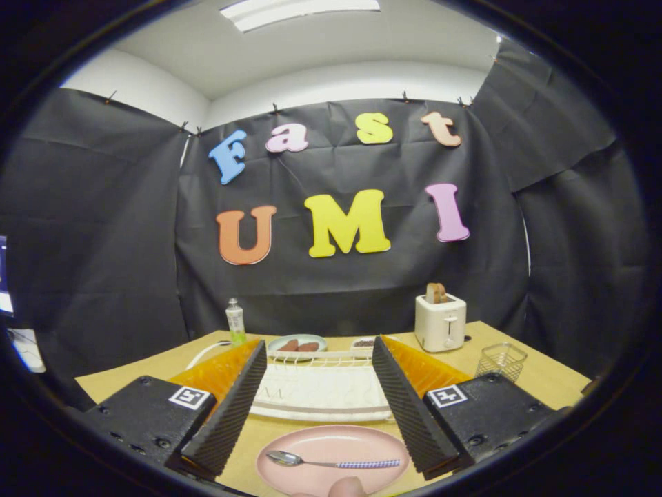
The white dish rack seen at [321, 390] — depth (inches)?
14.6

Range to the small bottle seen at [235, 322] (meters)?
0.647

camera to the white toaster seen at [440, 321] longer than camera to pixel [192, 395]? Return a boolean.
true

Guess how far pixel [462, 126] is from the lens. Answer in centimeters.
90.3

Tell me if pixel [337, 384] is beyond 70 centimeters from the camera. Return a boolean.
false

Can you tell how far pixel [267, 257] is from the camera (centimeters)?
94.7

